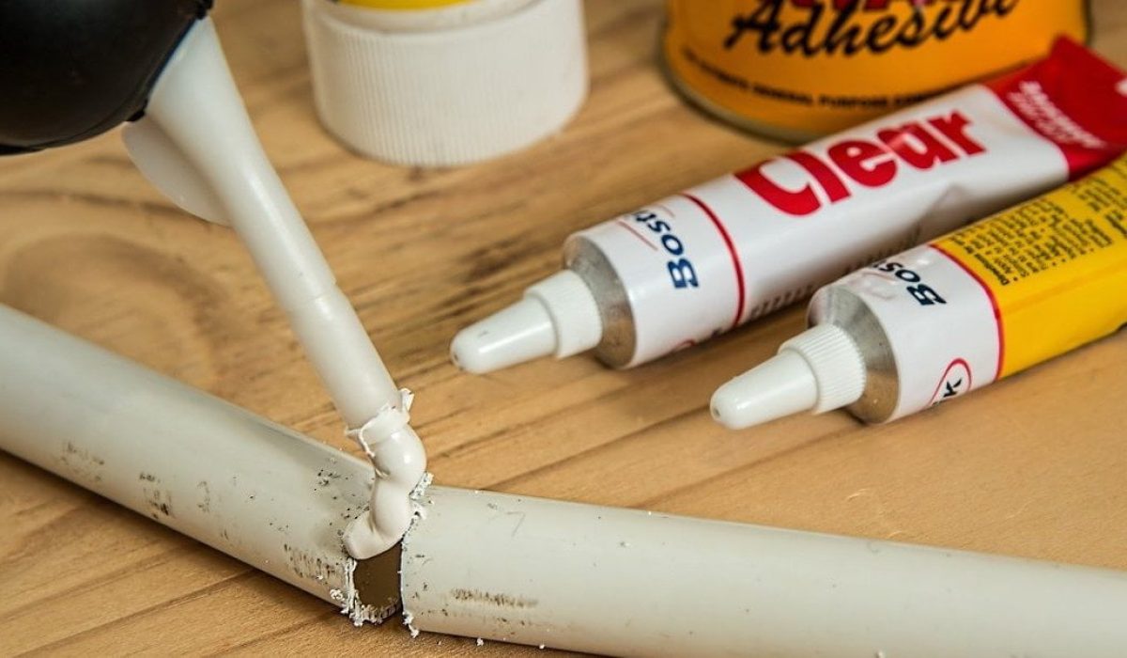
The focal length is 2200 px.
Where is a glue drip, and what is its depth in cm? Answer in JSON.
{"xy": [388, 481], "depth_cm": 27.8}
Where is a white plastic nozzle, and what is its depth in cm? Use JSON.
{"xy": [795, 381], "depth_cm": 30.0}
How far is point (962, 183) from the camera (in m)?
0.34
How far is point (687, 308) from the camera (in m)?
0.32
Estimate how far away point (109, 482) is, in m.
0.30
